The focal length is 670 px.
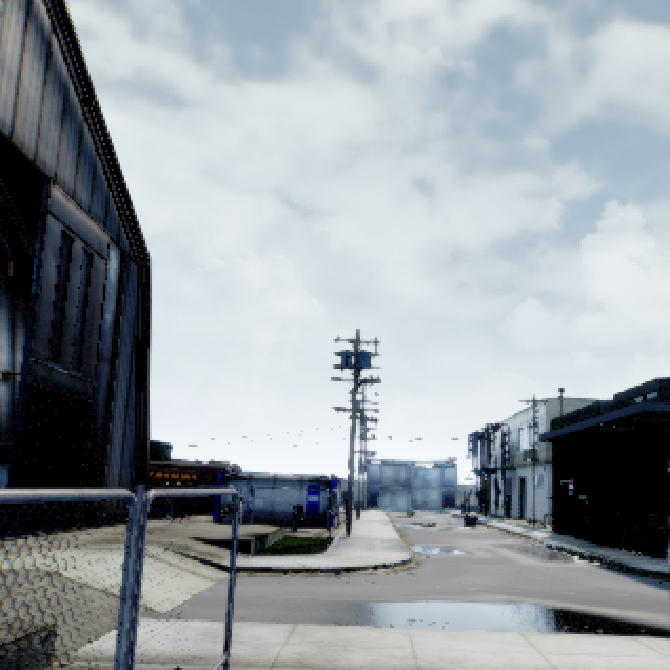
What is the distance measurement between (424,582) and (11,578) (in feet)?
34.0

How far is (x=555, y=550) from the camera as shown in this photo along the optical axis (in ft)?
97.0

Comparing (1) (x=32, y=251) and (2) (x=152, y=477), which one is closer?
(1) (x=32, y=251)

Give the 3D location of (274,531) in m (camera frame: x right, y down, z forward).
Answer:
(-2.31, 7.96, 26.51)

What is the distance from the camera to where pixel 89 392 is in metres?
23.9

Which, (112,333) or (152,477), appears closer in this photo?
(112,333)

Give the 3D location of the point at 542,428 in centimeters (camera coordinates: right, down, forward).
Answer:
(1692, 779, 5302)

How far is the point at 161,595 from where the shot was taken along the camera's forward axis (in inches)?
541

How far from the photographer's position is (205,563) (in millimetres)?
18475

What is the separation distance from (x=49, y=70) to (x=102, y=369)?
9945 mm

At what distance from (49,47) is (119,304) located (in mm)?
8961

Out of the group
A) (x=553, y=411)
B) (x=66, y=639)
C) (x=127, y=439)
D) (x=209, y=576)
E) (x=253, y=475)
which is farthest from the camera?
(x=553, y=411)

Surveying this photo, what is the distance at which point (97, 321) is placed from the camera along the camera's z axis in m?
24.6

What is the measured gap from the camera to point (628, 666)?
28.1 ft

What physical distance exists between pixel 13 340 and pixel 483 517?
1884 inches

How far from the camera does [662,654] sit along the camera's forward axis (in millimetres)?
9334

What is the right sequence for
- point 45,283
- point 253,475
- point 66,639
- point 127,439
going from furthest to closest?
point 253,475, point 127,439, point 45,283, point 66,639

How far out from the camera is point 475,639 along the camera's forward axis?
32.9 feet

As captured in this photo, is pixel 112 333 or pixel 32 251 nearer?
pixel 112 333

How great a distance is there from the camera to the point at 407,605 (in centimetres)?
1407

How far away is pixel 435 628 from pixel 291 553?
37.9 feet

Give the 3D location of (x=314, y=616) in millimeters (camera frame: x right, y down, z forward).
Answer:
(-354, 5464, 12626)

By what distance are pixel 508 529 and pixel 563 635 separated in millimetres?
33802
